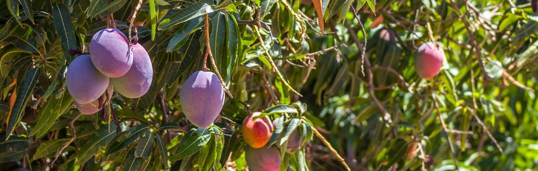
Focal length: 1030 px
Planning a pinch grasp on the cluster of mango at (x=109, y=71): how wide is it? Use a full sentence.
The cluster of mango at (x=109, y=71) measures 0.15 metres across.
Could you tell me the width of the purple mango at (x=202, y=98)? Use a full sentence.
The real width of the purple mango at (x=202, y=98) is roughly 0.08 metres.
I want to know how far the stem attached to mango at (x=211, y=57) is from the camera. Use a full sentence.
The depth of the stem attached to mango at (x=211, y=57) is 1.97 metres.
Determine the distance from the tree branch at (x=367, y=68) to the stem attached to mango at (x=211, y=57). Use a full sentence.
The actual distance between the tree branch at (x=367, y=68) and the stem attached to mango at (x=211, y=57) is close to 1.32 metres.
